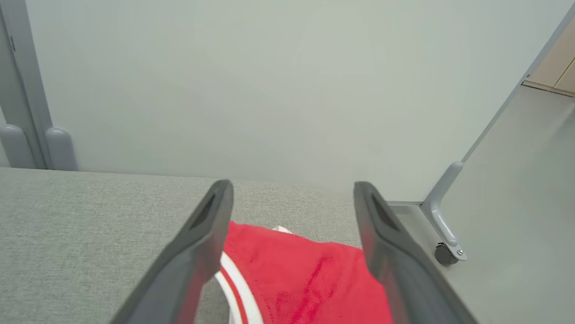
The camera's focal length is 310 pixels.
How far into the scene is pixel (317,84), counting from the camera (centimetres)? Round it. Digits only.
60

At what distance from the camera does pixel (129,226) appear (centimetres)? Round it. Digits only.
28

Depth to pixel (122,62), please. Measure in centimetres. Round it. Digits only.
50

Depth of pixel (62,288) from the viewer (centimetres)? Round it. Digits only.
22

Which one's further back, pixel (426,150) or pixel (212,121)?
pixel (426,150)

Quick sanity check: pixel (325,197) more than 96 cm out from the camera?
No

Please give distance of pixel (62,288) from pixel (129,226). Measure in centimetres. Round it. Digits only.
7

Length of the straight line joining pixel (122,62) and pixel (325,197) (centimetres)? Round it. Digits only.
40

